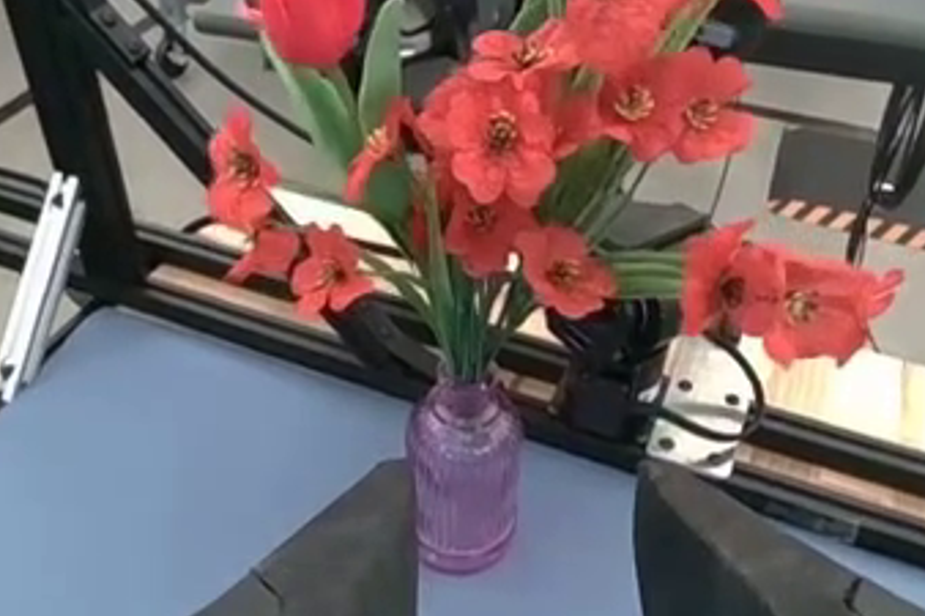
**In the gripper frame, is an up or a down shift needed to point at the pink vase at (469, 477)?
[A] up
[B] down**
[B]

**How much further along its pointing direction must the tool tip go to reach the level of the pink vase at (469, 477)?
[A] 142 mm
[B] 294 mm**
[B]

